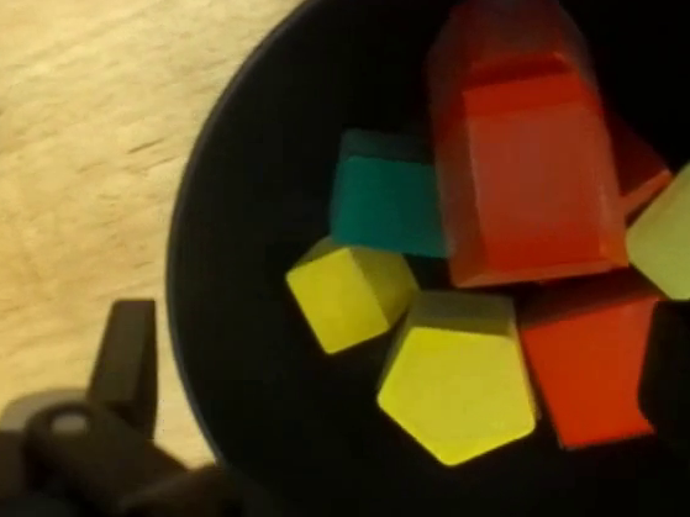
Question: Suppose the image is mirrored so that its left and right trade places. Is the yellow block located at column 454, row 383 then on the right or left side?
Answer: left

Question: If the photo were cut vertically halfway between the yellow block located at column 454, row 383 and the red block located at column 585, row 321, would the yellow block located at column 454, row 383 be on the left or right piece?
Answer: left

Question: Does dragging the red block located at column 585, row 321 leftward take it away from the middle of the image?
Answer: no

